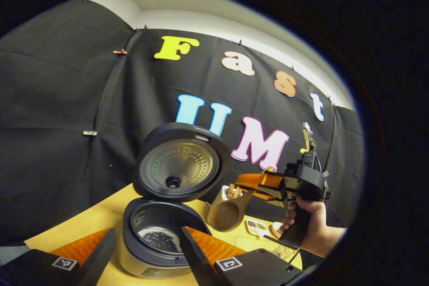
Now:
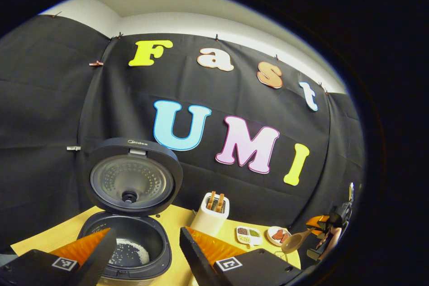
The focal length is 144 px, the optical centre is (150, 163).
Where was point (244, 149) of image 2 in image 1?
[257, 148]
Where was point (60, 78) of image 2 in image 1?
[85, 62]
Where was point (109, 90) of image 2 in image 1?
[132, 79]
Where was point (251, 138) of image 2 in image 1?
[264, 139]
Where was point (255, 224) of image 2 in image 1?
[261, 219]
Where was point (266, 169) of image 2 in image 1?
[274, 168]
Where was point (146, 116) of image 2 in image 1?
[169, 108]
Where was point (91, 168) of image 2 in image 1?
[147, 151]
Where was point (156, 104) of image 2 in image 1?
[180, 97]
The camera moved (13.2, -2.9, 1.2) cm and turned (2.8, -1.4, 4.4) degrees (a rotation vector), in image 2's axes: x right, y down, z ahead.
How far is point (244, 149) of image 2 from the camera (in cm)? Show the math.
Same point in image 1: (257, 148)
Lens distortion: too large to triangulate
Depth ≈ 64.3 cm
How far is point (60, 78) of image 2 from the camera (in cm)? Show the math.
Same point in image 1: (85, 62)
Lens distortion: too large to triangulate
Depth ≈ 61.7 cm
